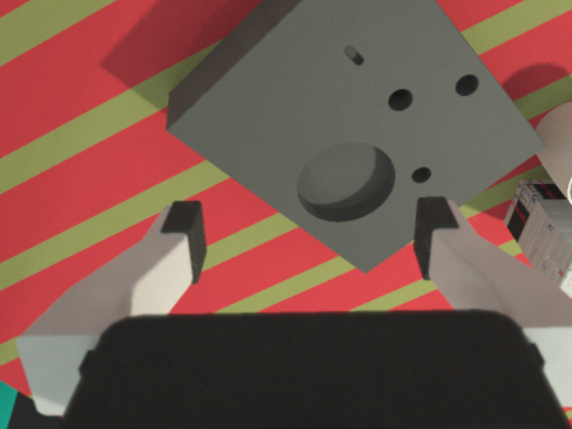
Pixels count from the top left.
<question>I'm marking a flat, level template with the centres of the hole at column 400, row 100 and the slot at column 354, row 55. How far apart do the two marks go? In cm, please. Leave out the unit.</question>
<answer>3.3</answer>
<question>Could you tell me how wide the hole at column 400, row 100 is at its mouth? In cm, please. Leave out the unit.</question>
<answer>1.2</answer>
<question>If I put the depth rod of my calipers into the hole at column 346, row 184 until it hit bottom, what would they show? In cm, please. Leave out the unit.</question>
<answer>1.1</answer>
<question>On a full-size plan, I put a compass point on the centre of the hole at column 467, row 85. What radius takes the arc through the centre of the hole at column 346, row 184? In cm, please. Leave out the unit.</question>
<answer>7.6</answer>
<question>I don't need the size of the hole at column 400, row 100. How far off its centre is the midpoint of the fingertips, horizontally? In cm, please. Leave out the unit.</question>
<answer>6.1</answer>
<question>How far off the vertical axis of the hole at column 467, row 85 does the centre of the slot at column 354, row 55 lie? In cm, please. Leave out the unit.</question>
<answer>5.8</answer>
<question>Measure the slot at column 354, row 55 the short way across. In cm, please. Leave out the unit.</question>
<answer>0.4</answer>
